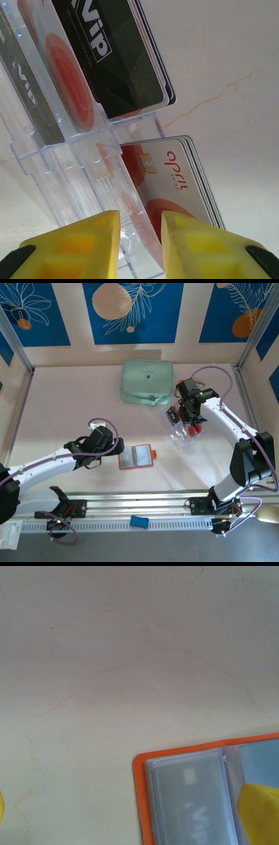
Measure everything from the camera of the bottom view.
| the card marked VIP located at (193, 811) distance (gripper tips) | 9.1 centimetres |
